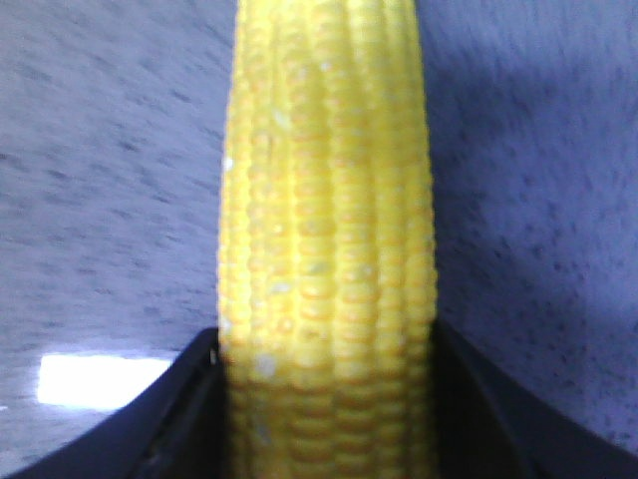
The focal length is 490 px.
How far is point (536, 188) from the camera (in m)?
0.171
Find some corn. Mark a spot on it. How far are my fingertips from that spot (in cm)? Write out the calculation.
Where the fingertips would meet: pixel (328, 362), depth ≈ 11.7 cm
Corn: pixel (329, 274), depth ≈ 8.5 cm
Ahead = object depth − fingertip depth = 8.5 − 11.7 = -3.2 cm
Right of the fingertips ≈ -0.1 cm
Down from the fingertips ≈ -2.4 cm
Total distance = √(ahead² + right² + down²) = √((-3.2)² + (-0.1)² + (-2.4)²) = 4.0 cm
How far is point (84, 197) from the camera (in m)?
0.174
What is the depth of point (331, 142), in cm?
8.9
